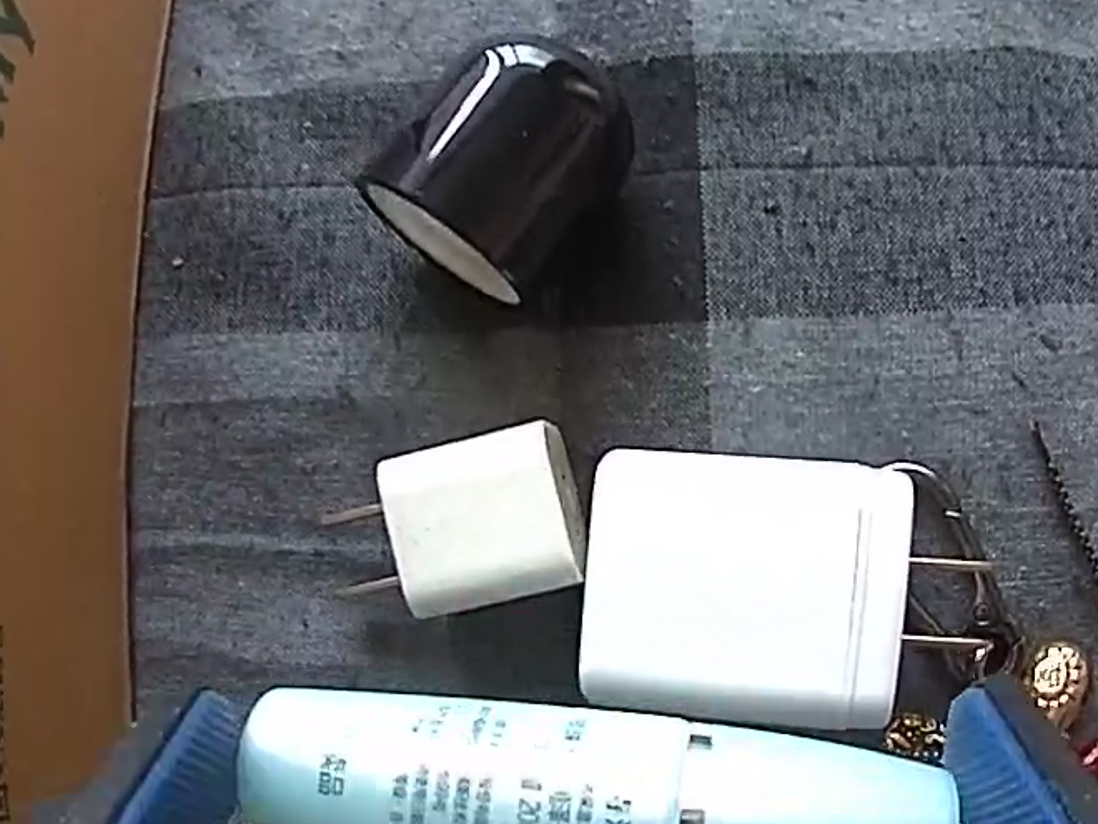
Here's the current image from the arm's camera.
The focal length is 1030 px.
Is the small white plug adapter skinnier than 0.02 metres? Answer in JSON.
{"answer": false}
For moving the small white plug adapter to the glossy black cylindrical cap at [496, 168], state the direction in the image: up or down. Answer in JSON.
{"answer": "up"}
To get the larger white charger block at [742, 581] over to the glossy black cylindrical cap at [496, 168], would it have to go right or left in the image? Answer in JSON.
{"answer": "left"}
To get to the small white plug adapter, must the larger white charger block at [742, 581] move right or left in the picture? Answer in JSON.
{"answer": "left"}
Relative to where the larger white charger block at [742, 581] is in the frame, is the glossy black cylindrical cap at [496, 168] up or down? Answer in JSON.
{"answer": "up"}
